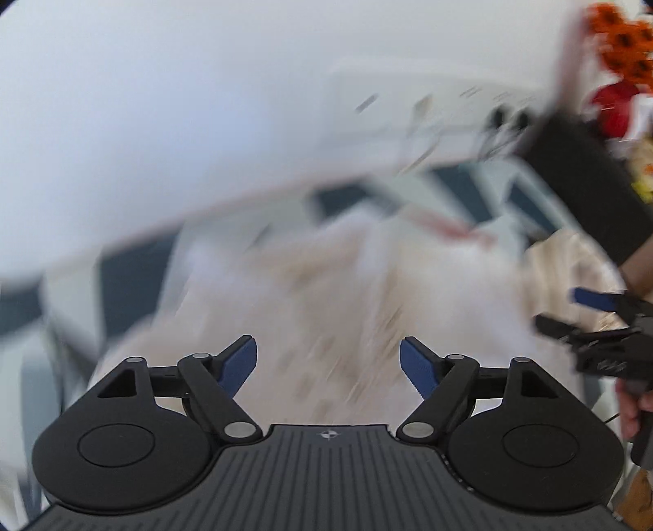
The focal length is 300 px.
- The spot at (197,148) — depth? Answer in centimeters.
- about 26.2 centimetres
- From the camera's point of view, how much farther is the spot at (426,103) than the spot at (252,93)? Answer in centimeters.
- about 8.7 centimetres
- What depth does the camera see the spot at (244,329) at? Answer in centimeters.
- about 23.0 centimetres
- What's the distance from my viewpoint to the spot at (542,178)? Answer in centimeters.
- about 46.0 centimetres
- whether the spot at (121,374) is farther from the viewer than the spot at (553,201)
(yes/no)
- no
- What's the as-the-crow-flies distance from the spot at (121,374) to the spot at (197,148)? Answer in centimeters.
- about 24.8 centimetres
- How far are the spot at (553,201) and the spot at (244,329) from each other? Answer in centimeters.
- about 53.4 centimetres
